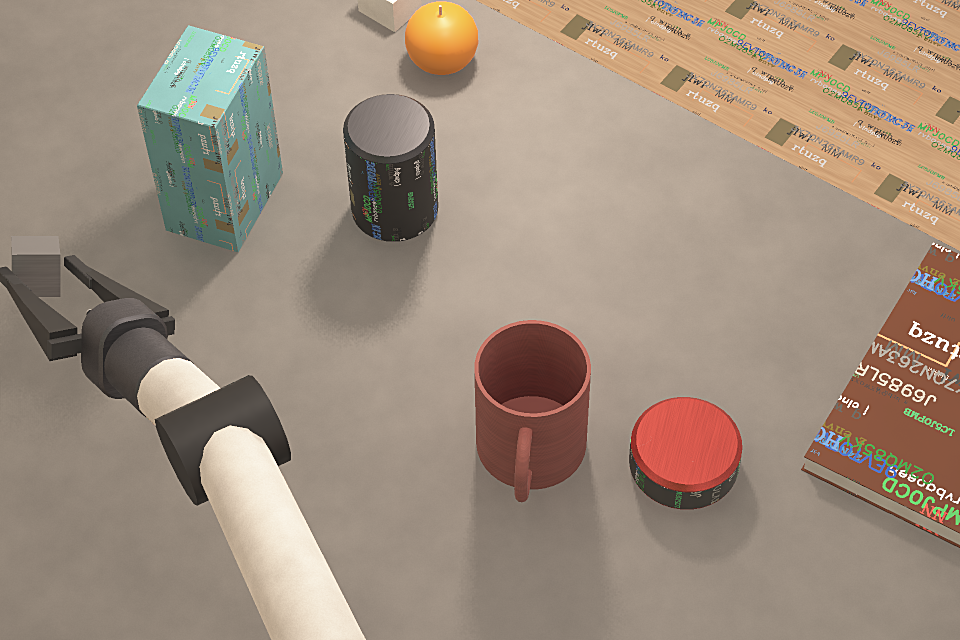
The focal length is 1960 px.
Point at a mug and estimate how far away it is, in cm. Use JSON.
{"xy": [531, 384], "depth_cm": 154.3}
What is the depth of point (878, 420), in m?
1.52
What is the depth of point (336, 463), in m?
1.53
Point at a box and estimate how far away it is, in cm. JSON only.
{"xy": [212, 137], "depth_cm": 152.9}
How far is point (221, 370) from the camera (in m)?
1.58
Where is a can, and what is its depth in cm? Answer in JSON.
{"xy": [391, 167], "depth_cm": 156.9}
